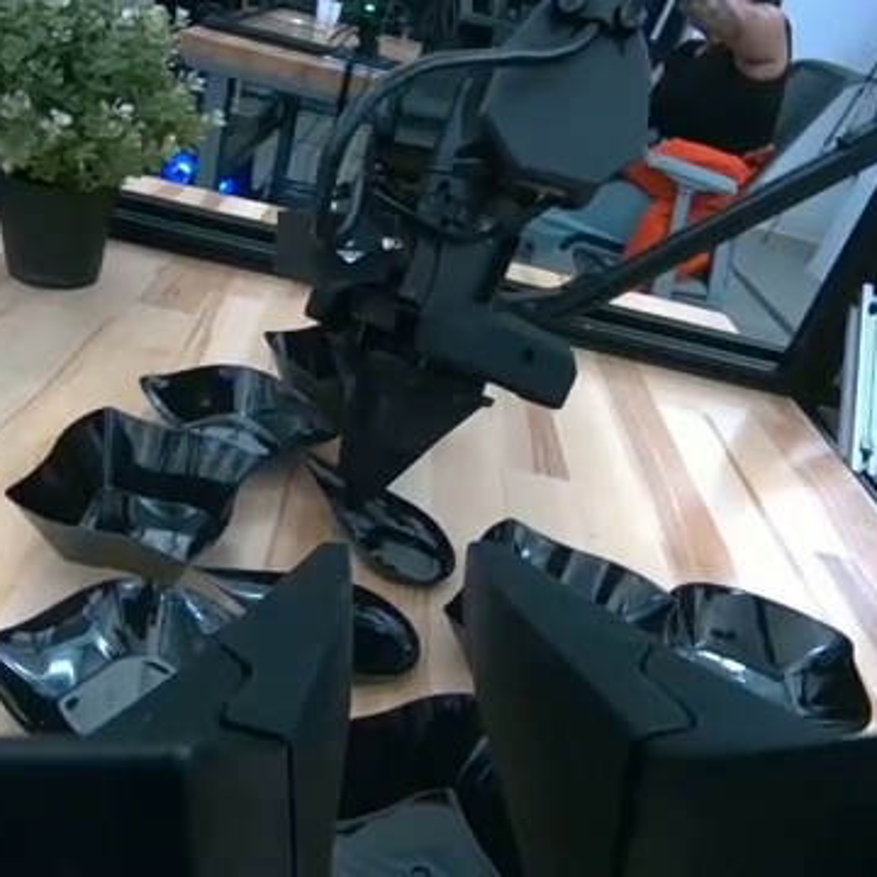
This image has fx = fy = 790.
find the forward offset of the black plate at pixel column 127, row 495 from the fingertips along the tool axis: 10.0 inches
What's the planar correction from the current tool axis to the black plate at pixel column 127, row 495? left by 4.5 inches, down by 3.8 inches
